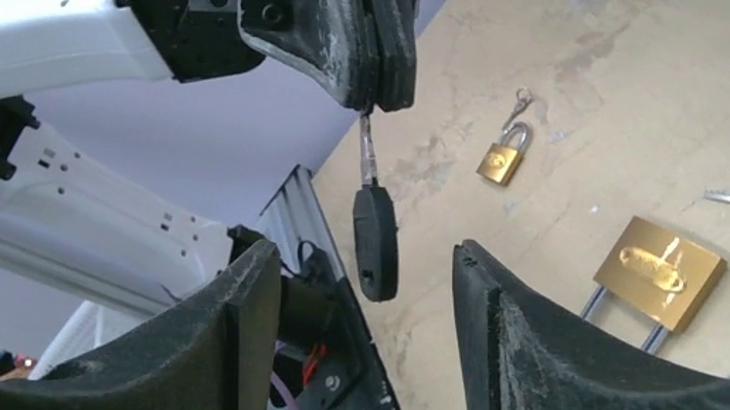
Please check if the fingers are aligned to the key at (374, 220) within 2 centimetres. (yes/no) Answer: Yes.
